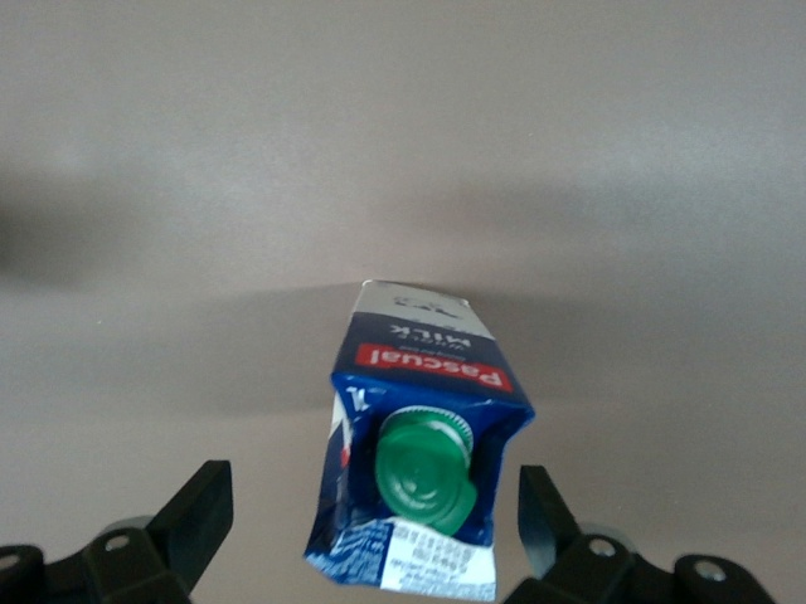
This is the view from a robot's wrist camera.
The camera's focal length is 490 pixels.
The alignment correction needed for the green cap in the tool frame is 1.6 centimeters to the right and 0.8 centimeters up.
